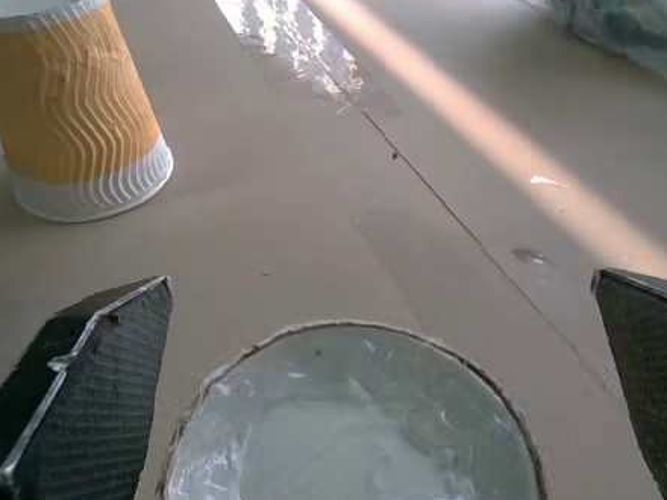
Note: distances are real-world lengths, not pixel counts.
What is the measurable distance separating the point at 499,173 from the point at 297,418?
0.661ft

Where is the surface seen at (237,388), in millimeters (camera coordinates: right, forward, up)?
(-16, 98, -23)

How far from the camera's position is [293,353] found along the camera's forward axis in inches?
4.09

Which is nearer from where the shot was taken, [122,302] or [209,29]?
[122,302]

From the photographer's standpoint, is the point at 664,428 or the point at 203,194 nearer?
the point at 664,428

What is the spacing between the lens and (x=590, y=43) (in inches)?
14.34

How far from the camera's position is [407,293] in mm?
216

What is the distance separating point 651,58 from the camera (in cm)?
33.8

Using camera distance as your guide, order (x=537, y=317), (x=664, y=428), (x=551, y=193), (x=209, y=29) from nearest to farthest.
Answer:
(x=664, y=428) → (x=537, y=317) → (x=551, y=193) → (x=209, y=29)

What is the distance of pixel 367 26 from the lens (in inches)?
15.44

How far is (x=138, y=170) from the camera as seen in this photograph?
248 millimetres

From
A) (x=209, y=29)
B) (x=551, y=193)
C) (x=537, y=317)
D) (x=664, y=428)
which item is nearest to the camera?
(x=664, y=428)

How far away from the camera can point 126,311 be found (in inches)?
3.27

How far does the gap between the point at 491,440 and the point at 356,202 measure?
0.17 metres

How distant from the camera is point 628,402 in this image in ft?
0.30

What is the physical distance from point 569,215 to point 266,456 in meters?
0.20

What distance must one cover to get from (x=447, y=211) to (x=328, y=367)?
0.526ft

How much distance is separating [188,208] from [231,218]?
0.070ft

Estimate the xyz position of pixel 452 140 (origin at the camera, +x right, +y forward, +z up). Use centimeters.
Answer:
(5.8, 29.1, 5.4)

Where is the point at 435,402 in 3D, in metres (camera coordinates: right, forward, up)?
(0.016, 0.096, -0.024)

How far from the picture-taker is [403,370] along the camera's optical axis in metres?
0.10

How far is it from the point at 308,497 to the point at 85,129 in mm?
181

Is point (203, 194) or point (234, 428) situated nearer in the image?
point (234, 428)
